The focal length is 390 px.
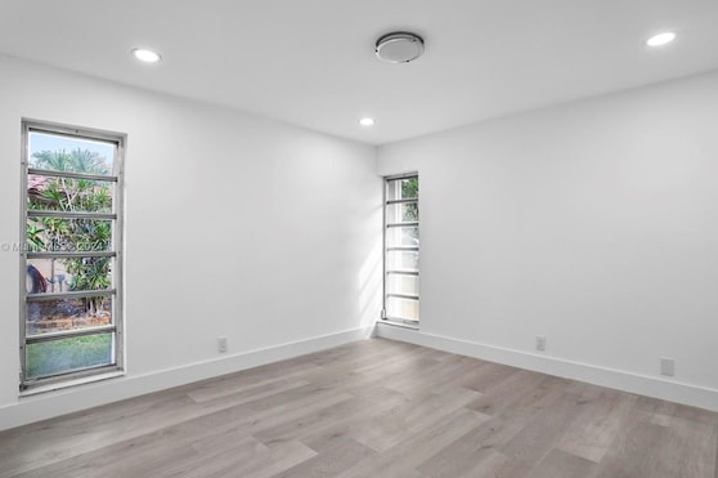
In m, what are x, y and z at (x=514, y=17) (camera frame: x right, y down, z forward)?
(0.91, -1.31, 2.38)

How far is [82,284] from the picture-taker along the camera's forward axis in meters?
3.15

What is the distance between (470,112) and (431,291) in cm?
210

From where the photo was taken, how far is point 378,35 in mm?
2564

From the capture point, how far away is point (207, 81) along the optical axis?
10.6 feet

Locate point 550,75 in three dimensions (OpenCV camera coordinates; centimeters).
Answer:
(151, -130, 320)

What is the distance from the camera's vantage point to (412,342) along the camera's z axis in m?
5.00

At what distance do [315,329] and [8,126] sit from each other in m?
3.30

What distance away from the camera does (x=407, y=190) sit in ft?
17.8

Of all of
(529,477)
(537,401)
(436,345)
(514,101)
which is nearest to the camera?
(529,477)

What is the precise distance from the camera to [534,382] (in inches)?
143

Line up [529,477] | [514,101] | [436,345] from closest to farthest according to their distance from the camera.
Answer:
[529,477]
[514,101]
[436,345]

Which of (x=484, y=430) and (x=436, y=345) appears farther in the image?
(x=436, y=345)

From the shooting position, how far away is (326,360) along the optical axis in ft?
14.0

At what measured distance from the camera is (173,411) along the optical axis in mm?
2951

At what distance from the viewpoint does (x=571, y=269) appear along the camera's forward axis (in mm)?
3774

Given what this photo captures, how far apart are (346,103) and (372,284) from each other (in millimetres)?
2500

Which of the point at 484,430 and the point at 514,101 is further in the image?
the point at 514,101

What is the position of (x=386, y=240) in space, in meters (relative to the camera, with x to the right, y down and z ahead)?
(0.39, 0.02, 5.59)

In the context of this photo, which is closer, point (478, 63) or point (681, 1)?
point (681, 1)

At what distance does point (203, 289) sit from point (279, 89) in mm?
1940

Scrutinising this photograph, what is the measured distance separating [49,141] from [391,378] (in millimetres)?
3484

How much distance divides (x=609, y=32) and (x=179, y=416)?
12.9 ft
